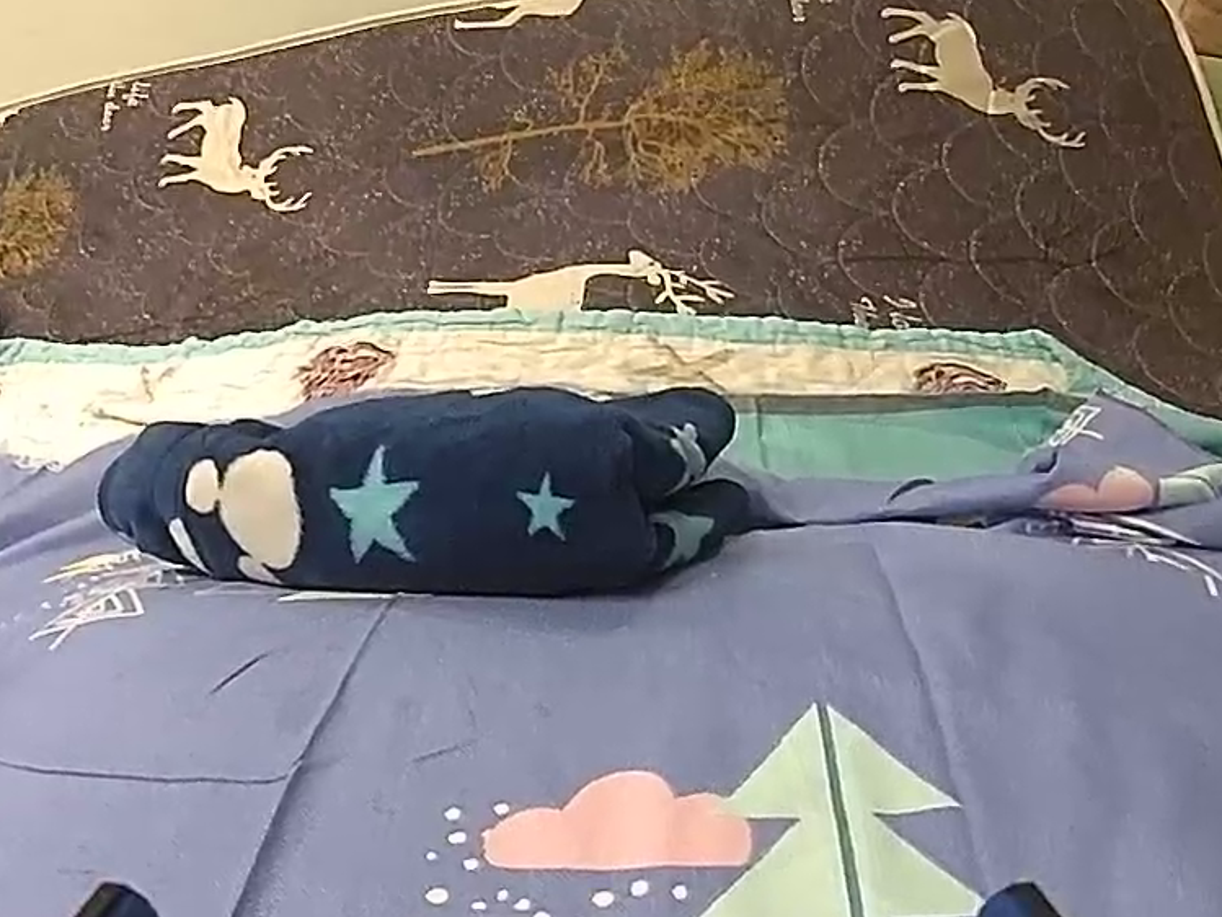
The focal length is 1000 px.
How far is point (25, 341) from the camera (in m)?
1.10
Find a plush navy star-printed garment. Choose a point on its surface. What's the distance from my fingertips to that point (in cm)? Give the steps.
Where the fingertips would meet: pixel (572, 879), depth ≈ 12.9 cm
Plush navy star-printed garment: pixel (529, 485), depth ≈ 45.2 cm
Ahead = object depth - fingertip depth = 45.2 - 12.9 = 32.3 cm
Right of the fingertips ≈ -1.7 cm
Down from the fingertips ≈ -9.0 cm
Distance = √(ahead² + right² + down²) = √(32.3² + (-1.7)² + (-9.0)²) = 33.6 cm
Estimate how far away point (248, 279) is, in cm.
109.6
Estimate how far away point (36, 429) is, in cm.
94.1
